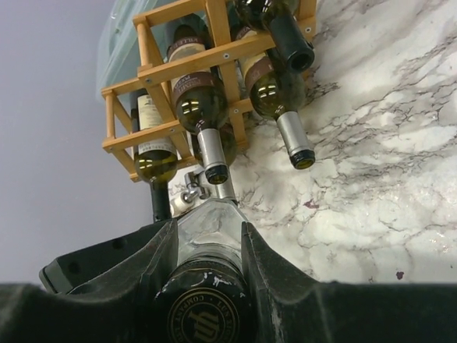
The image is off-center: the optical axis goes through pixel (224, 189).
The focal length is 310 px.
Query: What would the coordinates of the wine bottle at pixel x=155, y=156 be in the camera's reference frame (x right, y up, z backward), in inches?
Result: (-4.5, 2.1, -19.8)
